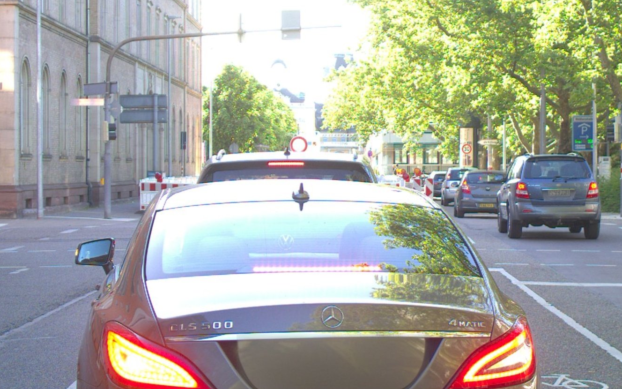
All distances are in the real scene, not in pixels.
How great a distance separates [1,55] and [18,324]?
1170 inches

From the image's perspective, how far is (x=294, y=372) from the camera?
5.71 metres

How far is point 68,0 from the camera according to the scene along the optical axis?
50.3m

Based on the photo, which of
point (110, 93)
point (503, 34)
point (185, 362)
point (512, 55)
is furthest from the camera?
point (512, 55)

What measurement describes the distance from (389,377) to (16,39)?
39.9 metres

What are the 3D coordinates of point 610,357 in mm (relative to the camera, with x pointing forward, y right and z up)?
(12744, 2390, -1292)

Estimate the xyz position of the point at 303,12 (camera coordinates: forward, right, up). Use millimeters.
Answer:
(47980, -214, 5408)

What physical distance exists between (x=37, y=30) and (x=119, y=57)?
510 inches

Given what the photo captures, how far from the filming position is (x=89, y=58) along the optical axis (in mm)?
54288

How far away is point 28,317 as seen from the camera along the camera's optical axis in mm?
16553

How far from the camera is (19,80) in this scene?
44.5m

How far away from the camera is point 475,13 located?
72.4m

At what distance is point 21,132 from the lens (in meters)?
44.5

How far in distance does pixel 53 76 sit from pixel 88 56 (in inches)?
369

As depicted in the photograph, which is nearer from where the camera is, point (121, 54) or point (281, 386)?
point (281, 386)

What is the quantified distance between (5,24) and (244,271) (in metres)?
39.3

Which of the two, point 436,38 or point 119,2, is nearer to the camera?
point 119,2

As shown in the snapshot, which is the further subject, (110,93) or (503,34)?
(503,34)

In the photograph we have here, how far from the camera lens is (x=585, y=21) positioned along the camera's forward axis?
52313mm

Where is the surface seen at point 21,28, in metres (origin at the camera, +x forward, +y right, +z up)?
(44.49, -7.97, 4.53)

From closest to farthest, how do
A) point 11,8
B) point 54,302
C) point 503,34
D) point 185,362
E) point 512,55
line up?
point 185,362 → point 54,302 → point 11,8 → point 503,34 → point 512,55

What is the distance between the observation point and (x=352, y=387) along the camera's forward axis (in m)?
5.80

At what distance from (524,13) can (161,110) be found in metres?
15.5
